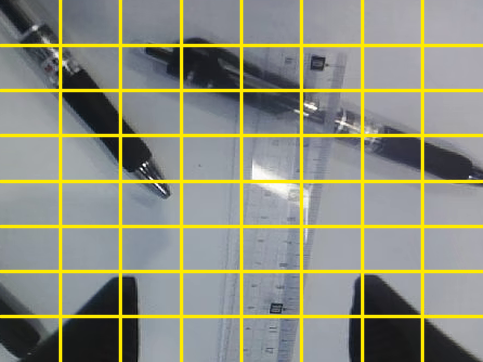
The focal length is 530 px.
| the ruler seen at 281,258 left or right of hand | Right. |
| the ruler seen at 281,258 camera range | 215 mm. |
